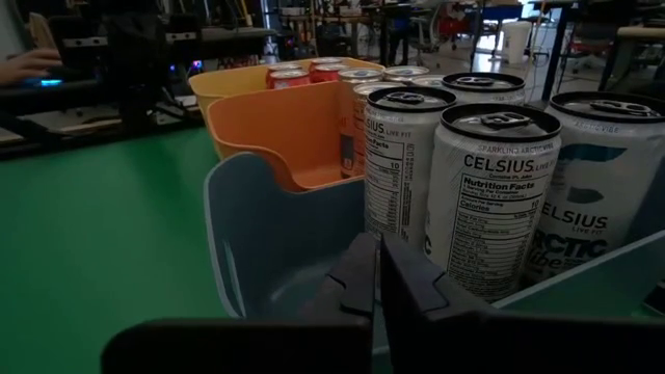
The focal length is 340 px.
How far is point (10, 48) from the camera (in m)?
3.94
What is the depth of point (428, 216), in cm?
19.5
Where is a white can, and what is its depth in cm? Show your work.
Location: (488, 197)
Edges: (430, 180), (539, 213)
Size in the image = √((539 − 430)² + (213 − 180)²) = 114 px
Real size ≈ 5.6 cm
Distance from the camera = focal length × real size / size in the image = 340 × 5.6 / 114 = 16.7 cm
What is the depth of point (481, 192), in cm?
16.1
